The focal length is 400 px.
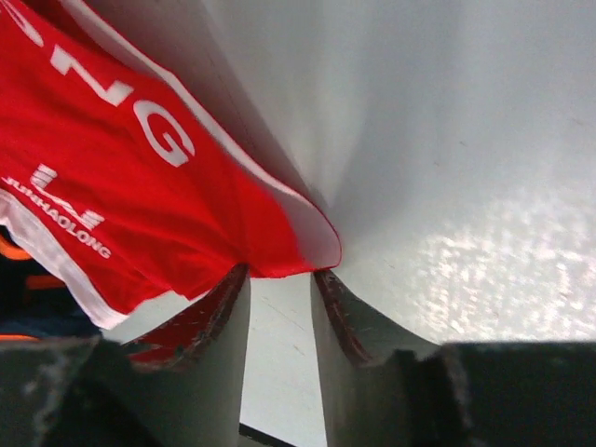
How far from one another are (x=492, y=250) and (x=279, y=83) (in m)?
0.073

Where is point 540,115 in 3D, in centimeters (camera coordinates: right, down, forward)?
(4.9, -2.2, 8.3)

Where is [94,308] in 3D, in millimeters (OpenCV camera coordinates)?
(-118, 49, 226)

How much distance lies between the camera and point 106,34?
111 mm

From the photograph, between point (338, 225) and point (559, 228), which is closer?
point (559, 228)

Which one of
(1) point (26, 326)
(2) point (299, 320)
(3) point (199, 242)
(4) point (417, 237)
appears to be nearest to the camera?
(4) point (417, 237)

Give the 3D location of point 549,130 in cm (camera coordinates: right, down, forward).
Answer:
(5.2, -1.9, 8.4)

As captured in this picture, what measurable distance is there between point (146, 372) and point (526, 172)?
89mm

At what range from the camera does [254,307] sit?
0.637 ft

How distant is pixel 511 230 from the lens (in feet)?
0.342

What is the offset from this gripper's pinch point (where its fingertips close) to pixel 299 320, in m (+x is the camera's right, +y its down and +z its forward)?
(0.007, 0.027, 0.035)

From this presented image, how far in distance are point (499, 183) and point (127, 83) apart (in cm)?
10.5

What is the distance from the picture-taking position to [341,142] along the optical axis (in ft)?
0.352

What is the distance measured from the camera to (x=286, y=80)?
101mm

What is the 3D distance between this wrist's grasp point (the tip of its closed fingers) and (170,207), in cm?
5.0

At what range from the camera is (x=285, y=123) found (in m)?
0.110

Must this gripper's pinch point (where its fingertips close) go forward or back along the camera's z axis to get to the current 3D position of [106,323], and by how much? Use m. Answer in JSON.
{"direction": "forward", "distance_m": 0.079}

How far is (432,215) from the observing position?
11.2 centimetres

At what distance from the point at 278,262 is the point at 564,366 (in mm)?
115

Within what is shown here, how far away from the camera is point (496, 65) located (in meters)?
0.080

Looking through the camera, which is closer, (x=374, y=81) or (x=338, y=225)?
(x=374, y=81)

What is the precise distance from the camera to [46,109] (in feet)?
0.450

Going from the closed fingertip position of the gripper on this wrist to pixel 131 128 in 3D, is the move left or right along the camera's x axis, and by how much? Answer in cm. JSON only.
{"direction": "left", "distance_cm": 4.8}

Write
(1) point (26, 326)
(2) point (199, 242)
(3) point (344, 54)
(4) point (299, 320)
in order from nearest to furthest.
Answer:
(3) point (344, 54), (2) point (199, 242), (4) point (299, 320), (1) point (26, 326)

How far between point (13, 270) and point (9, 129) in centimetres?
14.6

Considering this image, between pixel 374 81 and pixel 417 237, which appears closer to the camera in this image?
pixel 374 81

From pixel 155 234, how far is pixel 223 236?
3.8 centimetres
